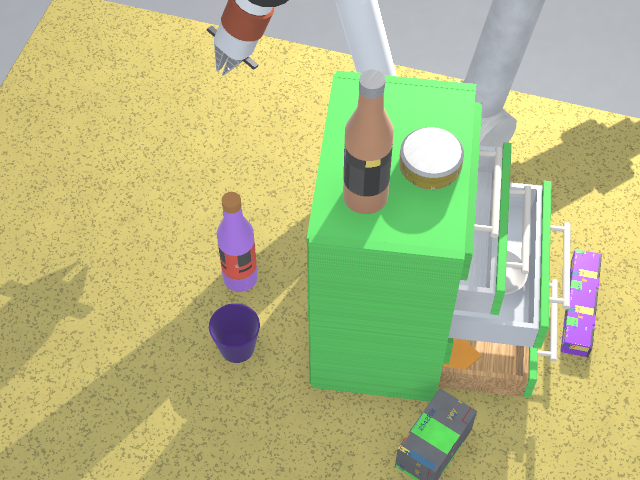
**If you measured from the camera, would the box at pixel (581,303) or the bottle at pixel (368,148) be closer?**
the bottle

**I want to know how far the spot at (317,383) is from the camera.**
~1.76 meters

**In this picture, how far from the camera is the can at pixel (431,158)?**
~1.45 meters

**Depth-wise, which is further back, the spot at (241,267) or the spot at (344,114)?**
the spot at (241,267)

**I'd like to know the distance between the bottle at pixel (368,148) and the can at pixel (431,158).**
~0.15 meters

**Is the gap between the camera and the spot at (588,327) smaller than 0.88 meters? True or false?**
false

